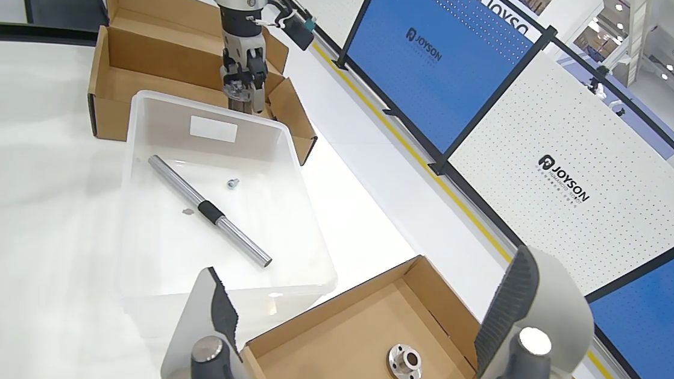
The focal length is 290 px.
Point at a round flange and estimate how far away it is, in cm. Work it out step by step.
Position in the image: (405, 363)
Endpoints: (387, 363), (421, 363)
Size in the image = 421 − 387 = 34 px
Actual size ≈ 4.6 cm
Depth = focal length × actual size / size in the image = 290 × 4.6 / 34 = 39.2 cm
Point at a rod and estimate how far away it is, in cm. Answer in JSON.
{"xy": [164, 170], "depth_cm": 37.5}
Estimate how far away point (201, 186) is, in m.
0.405
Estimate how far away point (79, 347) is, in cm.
23.2
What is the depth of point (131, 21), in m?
0.589
